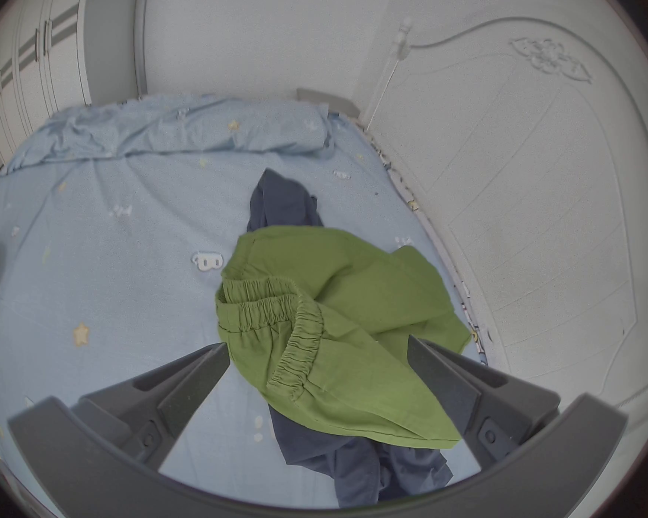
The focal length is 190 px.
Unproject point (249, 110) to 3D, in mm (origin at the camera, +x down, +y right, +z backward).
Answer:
(-447, -222, -460)

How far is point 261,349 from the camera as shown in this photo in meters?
0.195

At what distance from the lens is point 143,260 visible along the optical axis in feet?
0.772

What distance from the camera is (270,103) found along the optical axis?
1.703ft

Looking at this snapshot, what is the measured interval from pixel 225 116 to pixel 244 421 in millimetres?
675

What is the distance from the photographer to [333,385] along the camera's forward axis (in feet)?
0.541

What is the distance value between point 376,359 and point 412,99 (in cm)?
81.0

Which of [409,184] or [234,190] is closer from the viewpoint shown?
[234,190]

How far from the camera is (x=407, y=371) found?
0.182m

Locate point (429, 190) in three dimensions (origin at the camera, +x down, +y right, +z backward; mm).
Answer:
(-205, 324, -528)

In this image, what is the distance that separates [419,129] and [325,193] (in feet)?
1.418

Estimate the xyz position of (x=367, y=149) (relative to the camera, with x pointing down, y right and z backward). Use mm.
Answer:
(-420, 172, -670)

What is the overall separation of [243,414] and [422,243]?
498 mm

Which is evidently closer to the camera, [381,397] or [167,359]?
[381,397]

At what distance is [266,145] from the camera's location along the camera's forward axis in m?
0.458

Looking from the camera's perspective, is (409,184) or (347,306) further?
(409,184)

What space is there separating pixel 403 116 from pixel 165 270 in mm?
862

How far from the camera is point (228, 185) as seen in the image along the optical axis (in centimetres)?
37.3

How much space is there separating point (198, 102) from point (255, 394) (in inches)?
30.01

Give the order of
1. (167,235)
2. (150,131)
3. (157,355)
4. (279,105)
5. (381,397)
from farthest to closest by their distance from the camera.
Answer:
1. (279,105)
2. (150,131)
3. (167,235)
4. (157,355)
5. (381,397)

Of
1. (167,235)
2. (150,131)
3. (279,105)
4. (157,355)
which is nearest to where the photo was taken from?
(157,355)

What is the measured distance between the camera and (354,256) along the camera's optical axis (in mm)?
314

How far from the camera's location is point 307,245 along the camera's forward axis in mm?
294
